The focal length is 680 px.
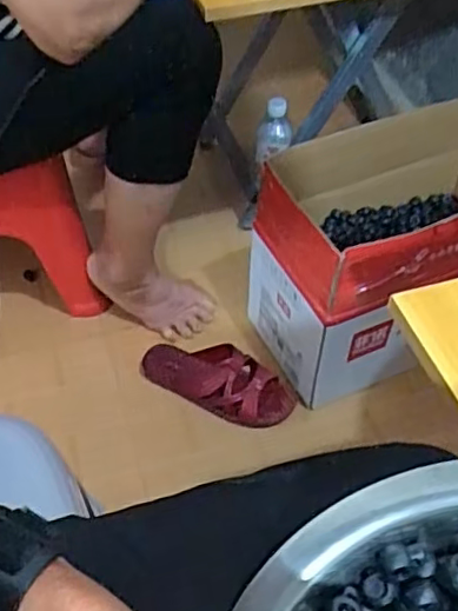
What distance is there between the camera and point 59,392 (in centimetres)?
103.6

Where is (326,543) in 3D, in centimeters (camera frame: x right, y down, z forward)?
(4.8, 11.8, 33.8)

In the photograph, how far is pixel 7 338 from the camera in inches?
41.90

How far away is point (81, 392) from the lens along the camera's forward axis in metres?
1.04

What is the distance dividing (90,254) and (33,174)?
182 mm

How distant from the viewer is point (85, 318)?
112.4 cm

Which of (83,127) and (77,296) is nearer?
(83,127)

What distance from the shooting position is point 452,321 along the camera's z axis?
0.46 m

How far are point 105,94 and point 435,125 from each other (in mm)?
506

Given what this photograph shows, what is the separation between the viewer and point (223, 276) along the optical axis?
1202 mm

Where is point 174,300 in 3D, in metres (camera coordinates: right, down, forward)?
(-0.086, -0.007, 1.082)

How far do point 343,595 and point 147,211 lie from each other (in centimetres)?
67.0

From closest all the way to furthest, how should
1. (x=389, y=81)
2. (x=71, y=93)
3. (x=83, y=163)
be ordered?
(x=71, y=93) < (x=83, y=163) < (x=389, y=81)

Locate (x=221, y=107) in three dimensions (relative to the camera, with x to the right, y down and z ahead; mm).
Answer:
(-17, -427, 1496)

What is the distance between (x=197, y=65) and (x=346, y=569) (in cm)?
64.5

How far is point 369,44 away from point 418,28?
1.161 ft

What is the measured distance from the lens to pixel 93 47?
0.75m

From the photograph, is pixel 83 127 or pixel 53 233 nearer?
pixel 83 127

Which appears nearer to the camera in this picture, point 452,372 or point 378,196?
point 452,372

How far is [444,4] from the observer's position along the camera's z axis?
131.8cm

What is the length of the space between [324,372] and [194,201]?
554mm

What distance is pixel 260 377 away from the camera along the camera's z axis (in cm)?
100.5

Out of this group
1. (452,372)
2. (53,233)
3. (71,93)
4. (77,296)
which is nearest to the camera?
(452,372)
